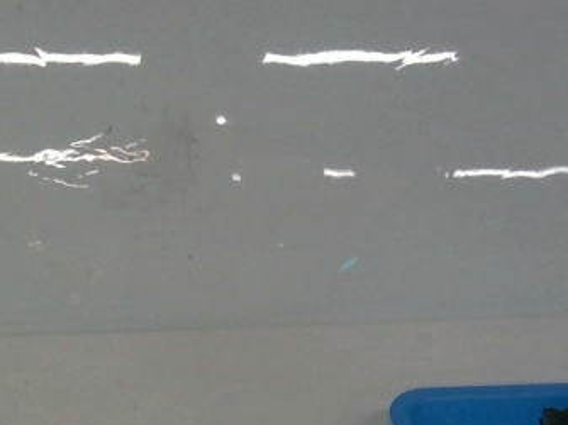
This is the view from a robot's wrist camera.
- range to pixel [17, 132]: 58.9 cm
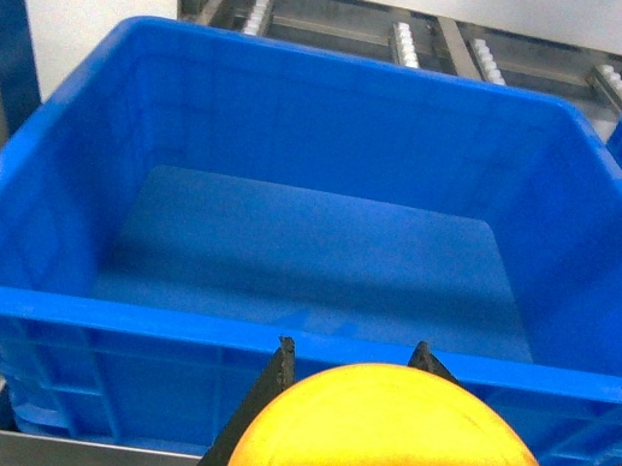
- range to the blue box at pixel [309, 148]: 50.0 cm
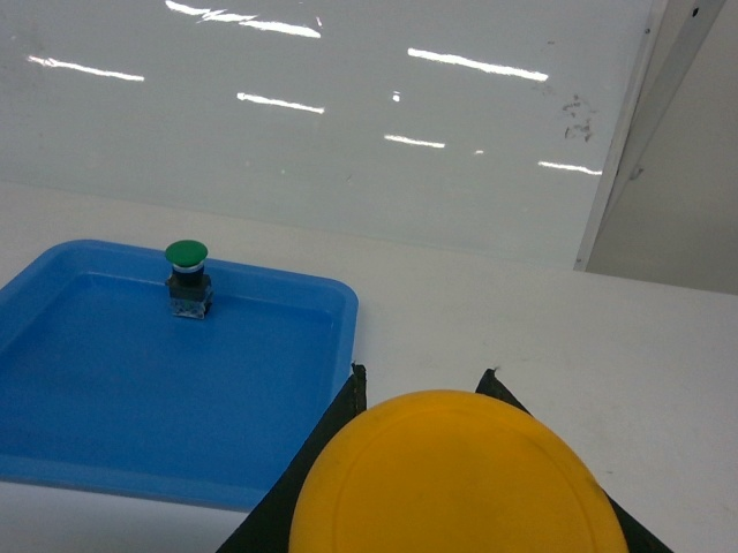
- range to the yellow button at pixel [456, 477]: 6.5 cm
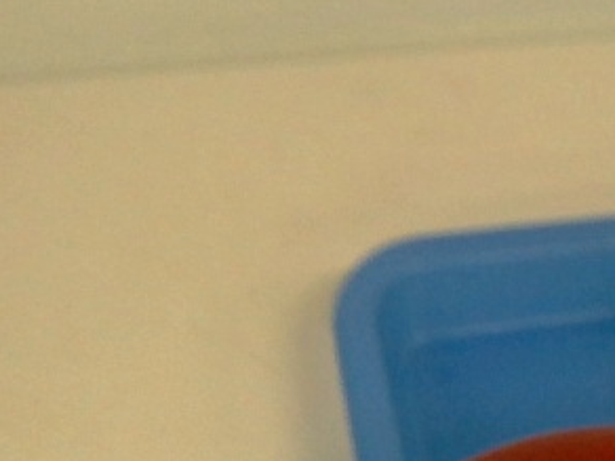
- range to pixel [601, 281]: 29.6 cm
